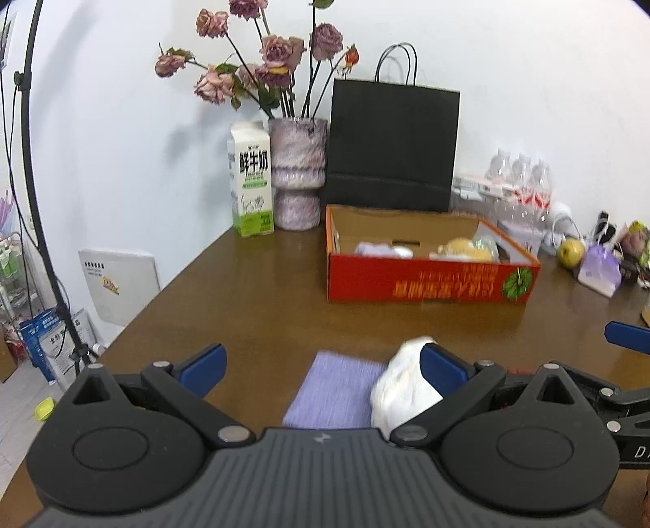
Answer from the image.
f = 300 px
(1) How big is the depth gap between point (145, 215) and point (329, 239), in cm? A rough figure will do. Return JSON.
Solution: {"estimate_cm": 39}
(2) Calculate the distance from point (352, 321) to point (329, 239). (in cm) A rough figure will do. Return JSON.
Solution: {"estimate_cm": 12}
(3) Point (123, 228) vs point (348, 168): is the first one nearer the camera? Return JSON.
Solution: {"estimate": false}
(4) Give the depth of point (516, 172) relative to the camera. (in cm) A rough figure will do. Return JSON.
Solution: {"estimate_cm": 60}
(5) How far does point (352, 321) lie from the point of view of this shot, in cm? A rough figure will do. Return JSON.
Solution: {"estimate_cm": 37}
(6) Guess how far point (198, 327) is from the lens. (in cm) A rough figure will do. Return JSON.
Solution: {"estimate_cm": 34}
